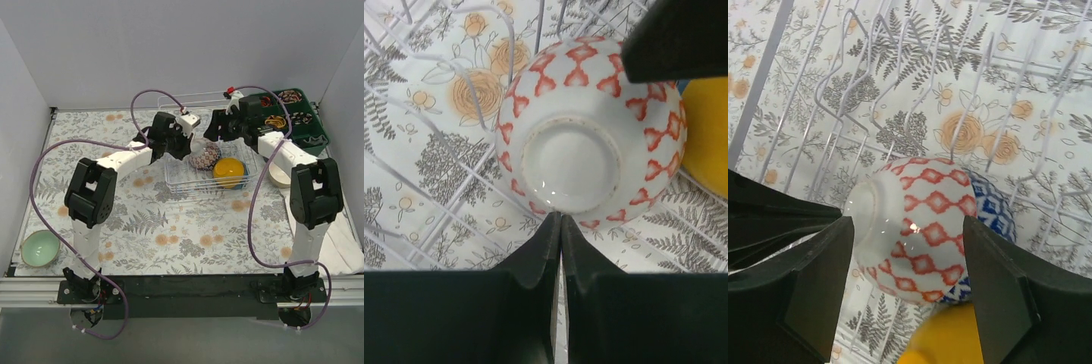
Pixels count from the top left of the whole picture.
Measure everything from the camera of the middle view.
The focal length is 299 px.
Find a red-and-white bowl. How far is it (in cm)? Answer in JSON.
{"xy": [584, 129], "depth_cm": 13.0}
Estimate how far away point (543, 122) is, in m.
0.132
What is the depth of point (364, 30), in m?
0.229
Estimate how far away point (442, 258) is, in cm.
21.9
